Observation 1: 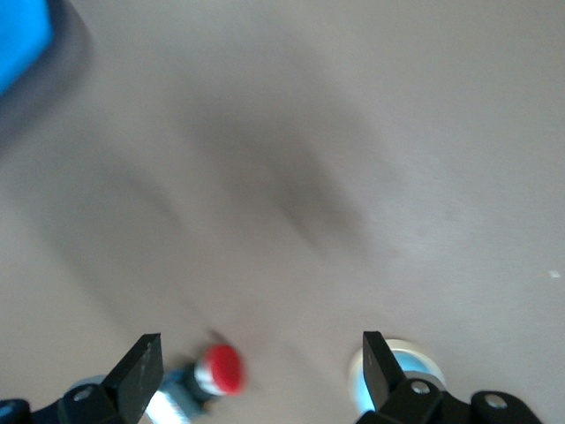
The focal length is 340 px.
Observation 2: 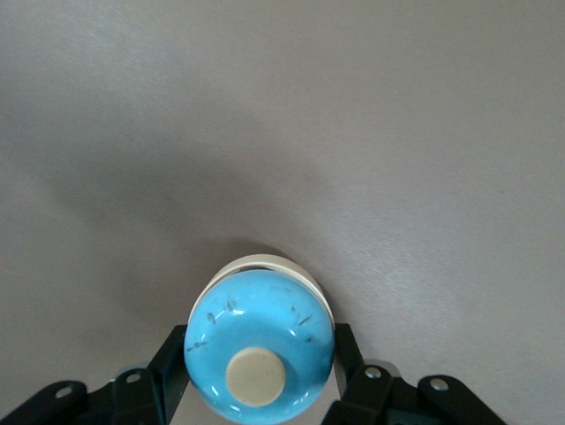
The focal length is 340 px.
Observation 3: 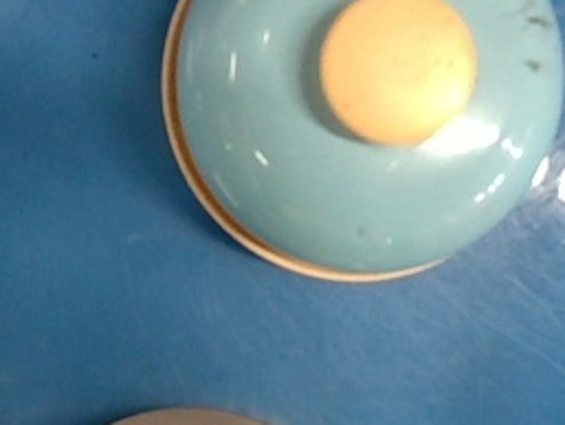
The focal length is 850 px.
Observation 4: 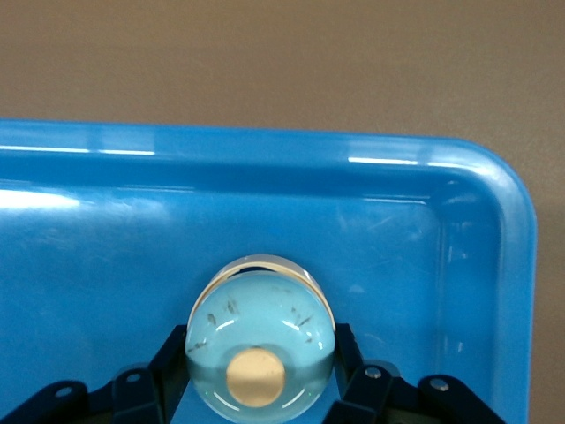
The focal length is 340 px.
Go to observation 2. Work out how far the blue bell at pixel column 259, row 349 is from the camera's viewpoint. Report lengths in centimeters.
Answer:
11.3 cm
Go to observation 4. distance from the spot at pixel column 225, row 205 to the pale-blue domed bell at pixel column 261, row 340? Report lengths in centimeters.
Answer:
6.8 cm
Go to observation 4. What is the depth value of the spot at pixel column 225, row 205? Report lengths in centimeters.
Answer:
16.1 cm
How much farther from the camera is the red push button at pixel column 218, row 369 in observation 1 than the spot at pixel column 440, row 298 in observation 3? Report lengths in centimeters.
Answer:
9.9 cm
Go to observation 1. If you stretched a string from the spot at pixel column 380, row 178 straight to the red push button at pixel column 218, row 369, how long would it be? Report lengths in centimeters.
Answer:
18.4 cm
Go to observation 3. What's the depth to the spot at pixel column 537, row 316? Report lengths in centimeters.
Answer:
15.6 cm
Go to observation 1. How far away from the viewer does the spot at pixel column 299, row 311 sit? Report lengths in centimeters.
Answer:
26.6 cm
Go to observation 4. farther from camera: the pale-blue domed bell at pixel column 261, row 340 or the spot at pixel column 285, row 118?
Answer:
the spot at pixel column 285, row 118
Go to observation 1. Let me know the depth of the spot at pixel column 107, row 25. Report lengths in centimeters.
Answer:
25.3 cm
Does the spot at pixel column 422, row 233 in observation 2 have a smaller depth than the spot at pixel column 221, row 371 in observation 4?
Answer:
no
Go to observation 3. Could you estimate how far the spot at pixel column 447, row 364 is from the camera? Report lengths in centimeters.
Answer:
15.6 cm
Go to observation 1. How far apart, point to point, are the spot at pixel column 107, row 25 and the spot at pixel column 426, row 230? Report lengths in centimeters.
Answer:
27.9 cm
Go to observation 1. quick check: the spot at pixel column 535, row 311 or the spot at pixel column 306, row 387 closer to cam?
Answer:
the spot at pixel column 535, row 311
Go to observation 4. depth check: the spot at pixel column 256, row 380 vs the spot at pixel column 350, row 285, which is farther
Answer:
the spot at pixel column 350, row 285
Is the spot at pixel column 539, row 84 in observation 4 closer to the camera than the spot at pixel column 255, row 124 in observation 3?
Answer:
no
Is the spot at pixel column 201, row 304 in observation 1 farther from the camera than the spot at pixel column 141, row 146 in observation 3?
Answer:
yes
